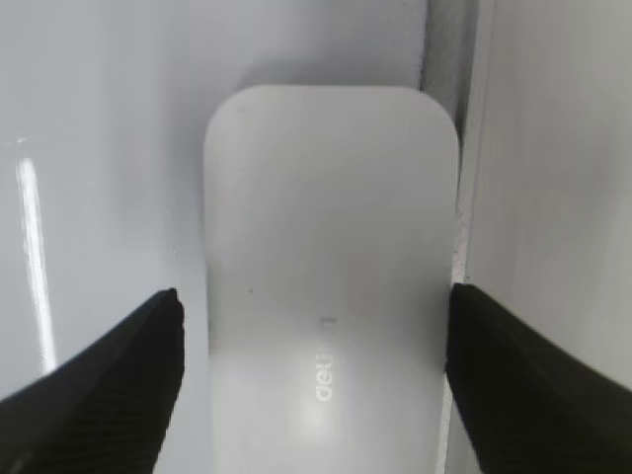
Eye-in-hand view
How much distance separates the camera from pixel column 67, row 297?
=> About 0.153 m.
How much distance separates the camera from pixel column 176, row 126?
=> About 0.139 m.
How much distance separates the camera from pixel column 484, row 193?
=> About 0.151 m.
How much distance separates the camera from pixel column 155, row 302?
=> About 0.106 m.
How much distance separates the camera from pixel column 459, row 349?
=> About 0.112 m.
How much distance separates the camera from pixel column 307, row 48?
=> About 0.132 m.
